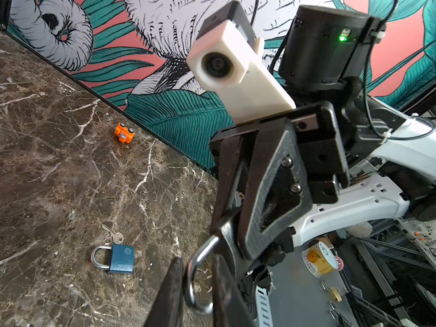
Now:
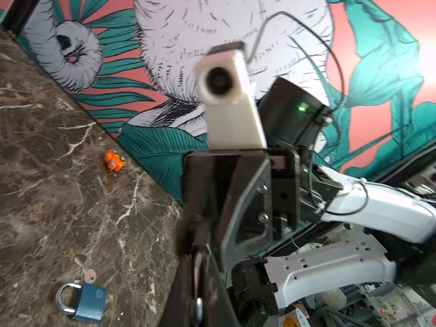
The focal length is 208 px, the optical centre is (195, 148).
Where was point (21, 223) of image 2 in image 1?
[50, 203]
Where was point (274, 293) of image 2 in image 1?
[292, 235]
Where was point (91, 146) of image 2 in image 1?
[99, 124]
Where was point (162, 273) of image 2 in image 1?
[184, 227]
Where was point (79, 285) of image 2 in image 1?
[109, 246]
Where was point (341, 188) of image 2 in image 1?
moved
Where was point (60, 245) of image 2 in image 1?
[87, 216]
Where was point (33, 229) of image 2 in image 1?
[60, 206]
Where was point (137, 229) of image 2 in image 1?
[156, 193]
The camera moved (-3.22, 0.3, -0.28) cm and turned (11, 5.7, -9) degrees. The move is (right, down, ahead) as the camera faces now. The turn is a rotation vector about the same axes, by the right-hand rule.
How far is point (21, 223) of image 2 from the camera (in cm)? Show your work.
Match in image 1: (50, 203)
Lens distortion: small
Corrected for the turn = (50, 203) rotated by (-11, -5.7, 9) degrees = (-6, 226)
Shift in x = -6 - 21 = -27 px
Pixels from centre = -6 - 195 = -201 px
Depth = (focal length * move right - pixels from centre * move ahead) / shift = (208 * (-3.22) - (-201) * (-0.28)) / (-27) = (-669.76 - 56.28) / (-27) = -726.04 / (-27) = 26.9 cm
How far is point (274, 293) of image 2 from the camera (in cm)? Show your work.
Match in image 1: (292, 235)
Lens distortion: small, but non-square pixels can throw off triangulation
Estimated depth: about 34.7 cm
